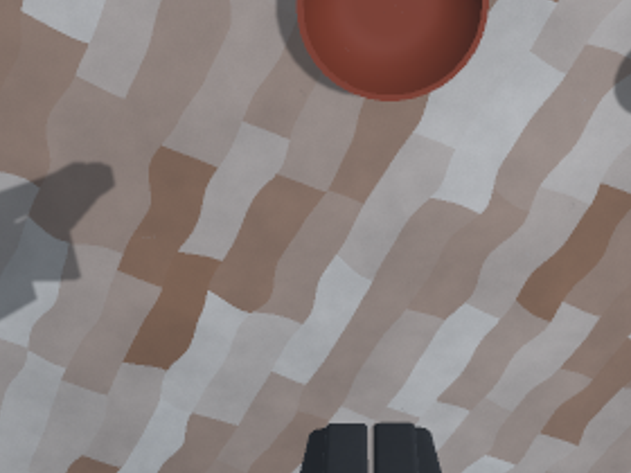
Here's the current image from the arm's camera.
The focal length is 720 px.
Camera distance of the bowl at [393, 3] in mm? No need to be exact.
331 millimeters
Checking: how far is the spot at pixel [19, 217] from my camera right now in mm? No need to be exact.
401 millimeters
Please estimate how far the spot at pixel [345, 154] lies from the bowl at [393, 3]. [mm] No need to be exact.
82 millimeters
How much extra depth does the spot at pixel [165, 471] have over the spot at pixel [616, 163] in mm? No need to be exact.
129 millimeters
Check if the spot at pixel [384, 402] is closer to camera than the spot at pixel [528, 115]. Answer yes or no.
no
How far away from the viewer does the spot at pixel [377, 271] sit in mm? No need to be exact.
417 millimeters
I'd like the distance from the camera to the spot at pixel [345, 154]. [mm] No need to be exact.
377 millimeters
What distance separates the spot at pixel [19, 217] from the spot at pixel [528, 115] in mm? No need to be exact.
275 millimeters
